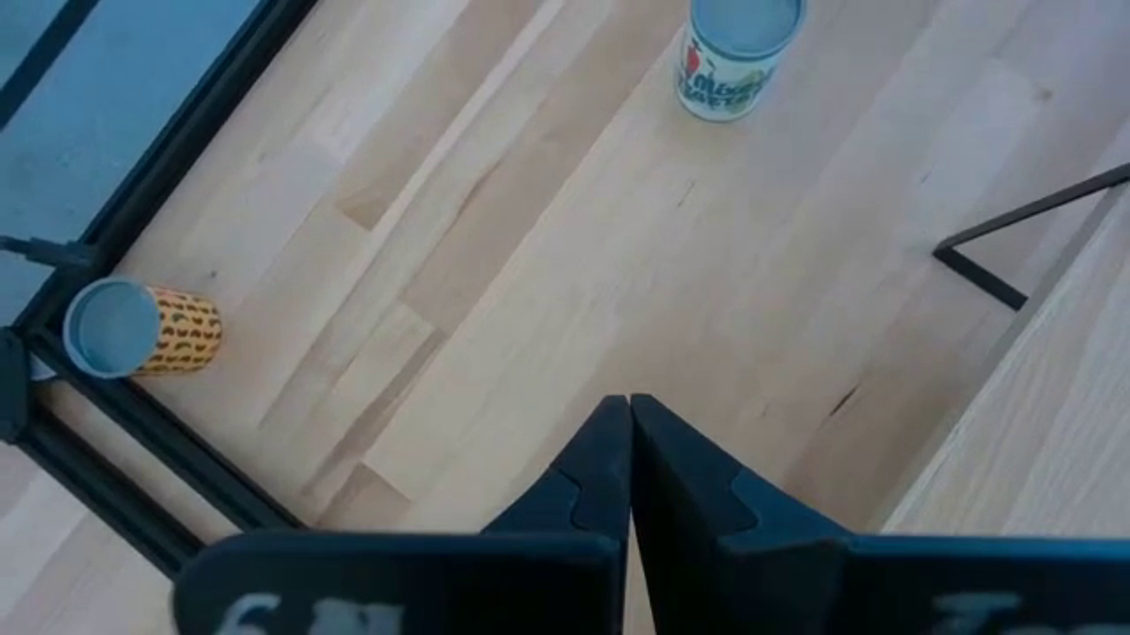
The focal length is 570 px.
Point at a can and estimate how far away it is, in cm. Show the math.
Location: (738, 34)
Opposite edges: (678, 60), (779, 60)
Size in the image = 779 − 678 = 101 px
Real size ≈ 6.3 cm
Distance from the camera = focal length × real size / size in the image = 570 × 6.3 / 101 = 35.6 cm
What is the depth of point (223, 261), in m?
0.419
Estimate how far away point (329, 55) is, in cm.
42.8
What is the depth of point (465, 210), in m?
0.409
